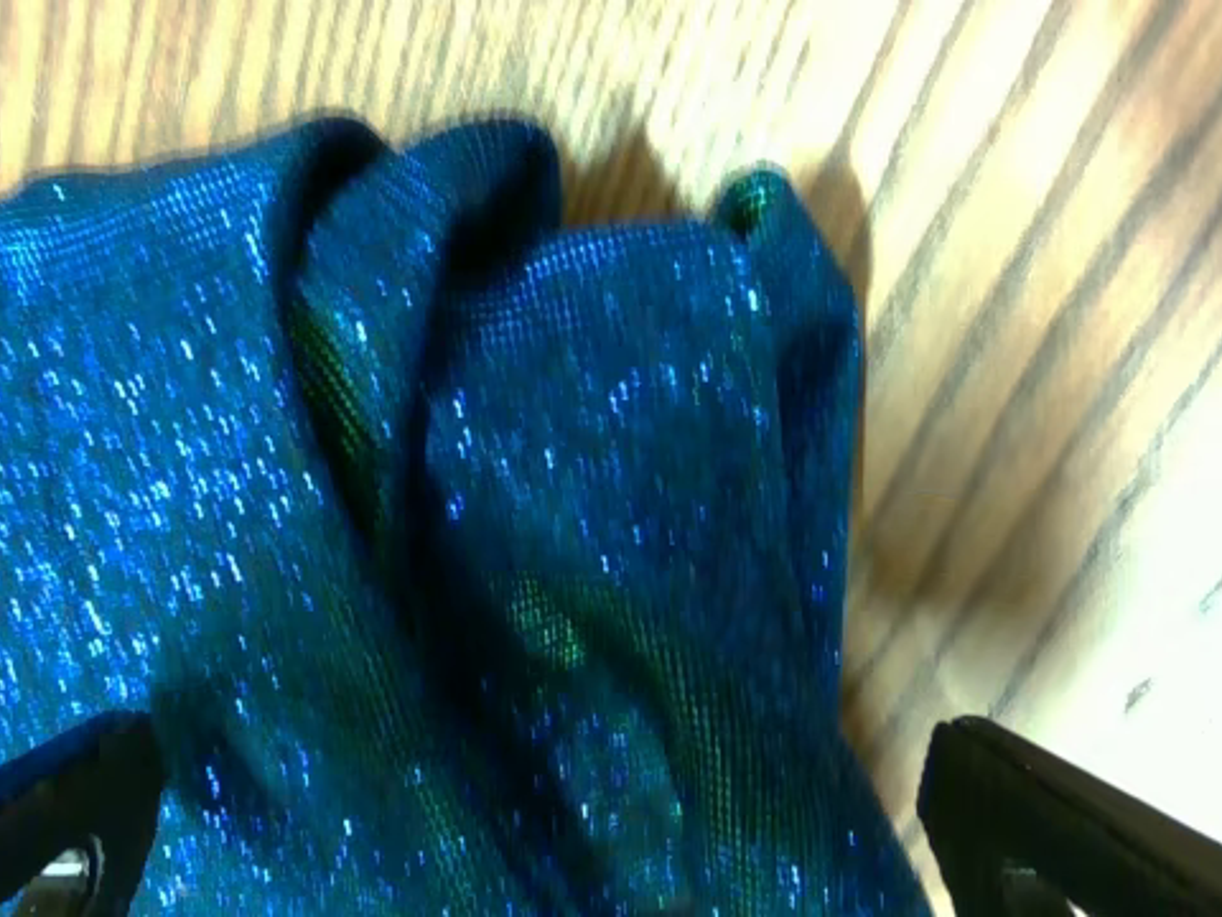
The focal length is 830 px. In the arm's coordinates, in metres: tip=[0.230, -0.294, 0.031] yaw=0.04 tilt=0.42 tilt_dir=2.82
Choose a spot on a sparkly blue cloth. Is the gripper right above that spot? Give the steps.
Sparkly blue cloth: at (273, 449)
Where the gripper would land: (552, 738)
Error right in the picture ≈ -0.034 m
Error up in the picture ≈ 0.033 m
Picture right, in the arm's axes = (cos(yaw), sin(yaw)) = (cos(0.04), sin(0.04)) = (0.999, 0.040)
Picture up, in the arm's axes = (-sin(yaw), cos(yaw)) = (-0.040, 0.999)
Move = error right × picture right + error up × picture up = -0.034 × (0.999, 0.040) + 0.033 × (-0.040, 0.999) = (-0.035, 0.032) m
Target = tip + move = (0.230, -0.294) + (-0.035, 0.032) = (0.195, -0.262) m
Length of the move = √((-0.035)² + 0.032²) = 0.047 m
Lined up (within 0.02 m)? 0.047 ≥ 0.02, so no
